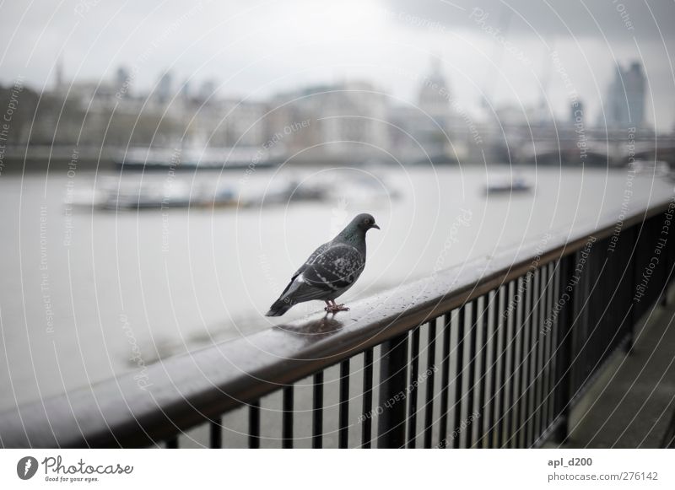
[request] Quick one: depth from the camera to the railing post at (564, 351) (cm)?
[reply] 470.3
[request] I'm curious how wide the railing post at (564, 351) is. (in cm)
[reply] 7.0
